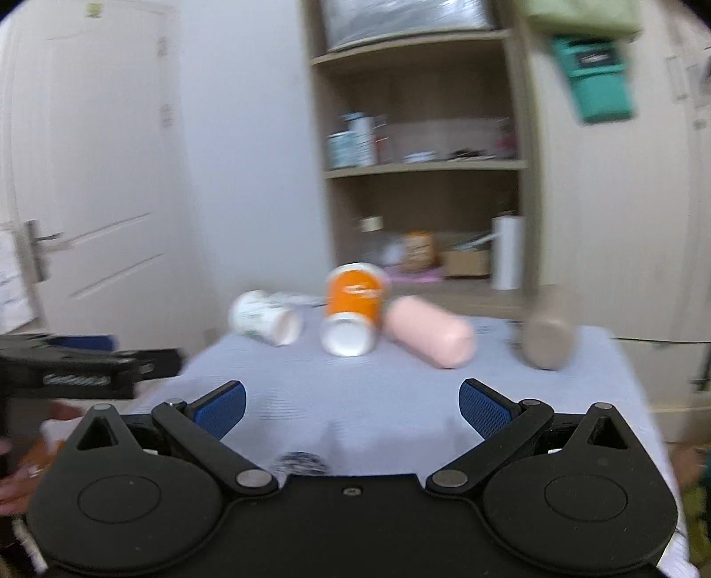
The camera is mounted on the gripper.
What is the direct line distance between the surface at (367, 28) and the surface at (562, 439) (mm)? 806 mm
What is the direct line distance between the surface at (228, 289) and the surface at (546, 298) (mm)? 1438 mm
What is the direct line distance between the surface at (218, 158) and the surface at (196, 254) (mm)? 457 mm
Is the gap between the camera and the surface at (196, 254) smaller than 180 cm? yep
